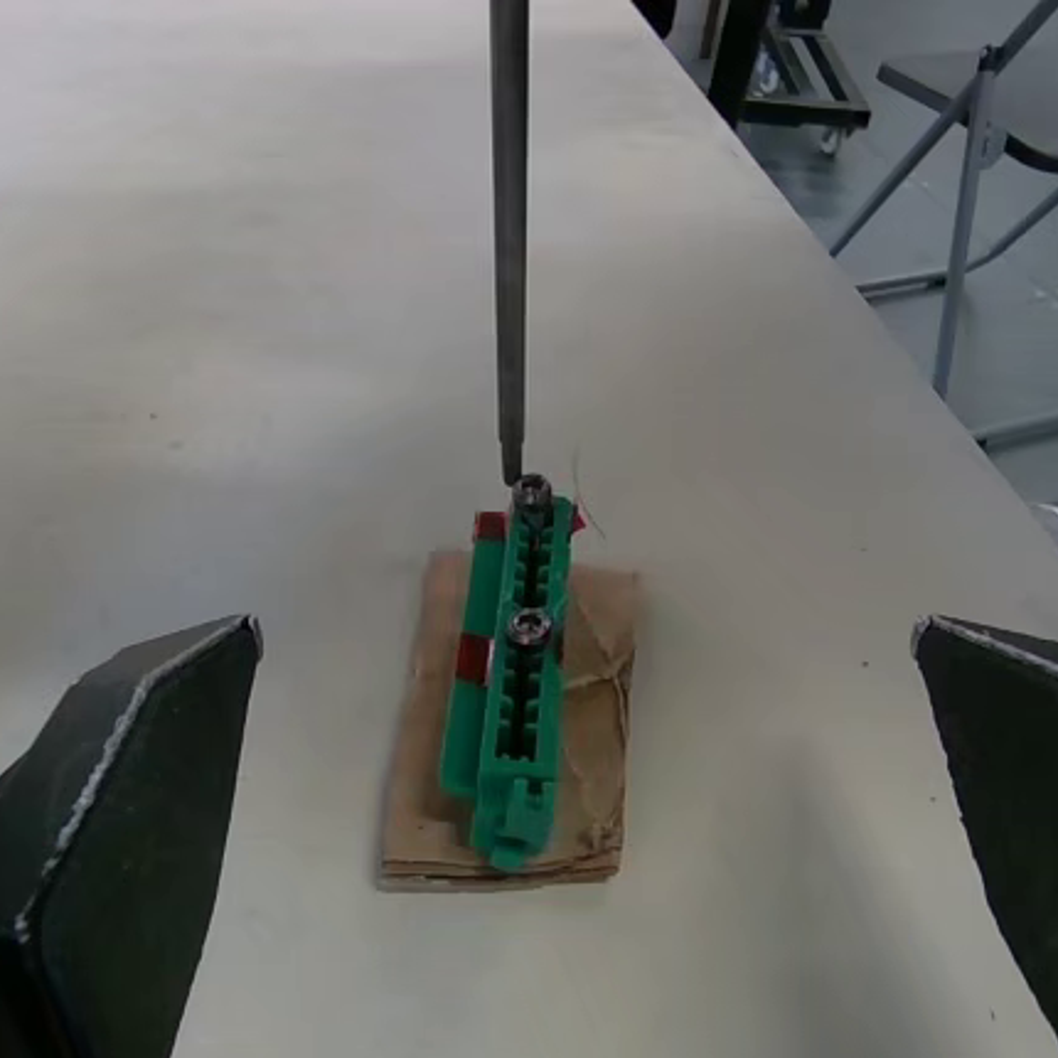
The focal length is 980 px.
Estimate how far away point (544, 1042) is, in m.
0.093
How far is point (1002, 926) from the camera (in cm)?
8.4
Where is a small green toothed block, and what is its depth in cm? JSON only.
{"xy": [505, 700], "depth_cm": 10.5}
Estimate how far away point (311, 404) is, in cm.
15.9
